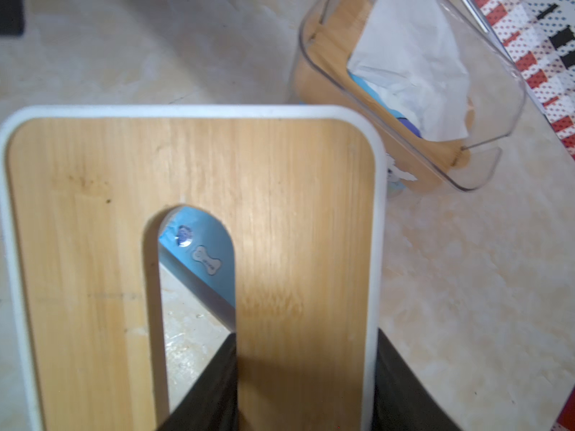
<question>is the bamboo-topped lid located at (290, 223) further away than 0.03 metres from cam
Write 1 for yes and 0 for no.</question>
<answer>1</answer>
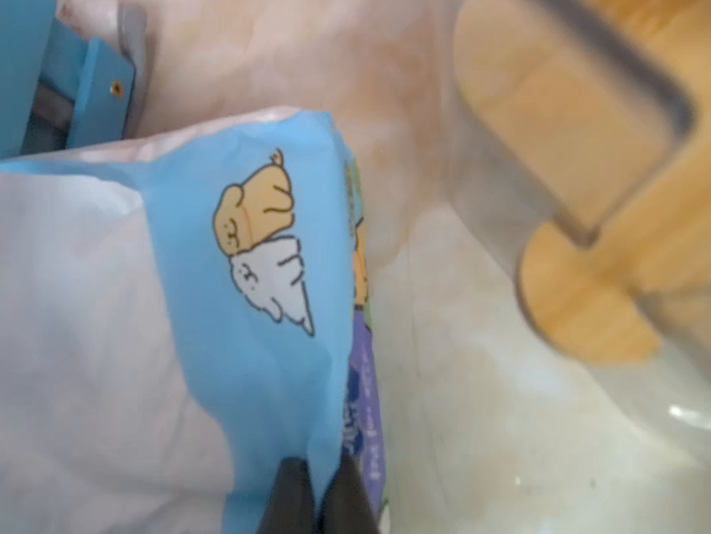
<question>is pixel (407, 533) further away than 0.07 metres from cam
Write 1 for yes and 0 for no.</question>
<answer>1</answer>
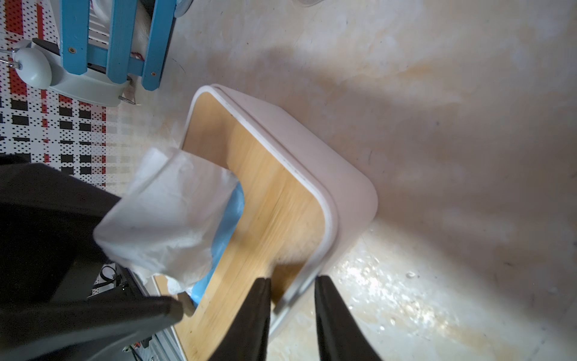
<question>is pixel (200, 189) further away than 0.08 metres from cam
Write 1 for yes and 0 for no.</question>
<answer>1</answer>
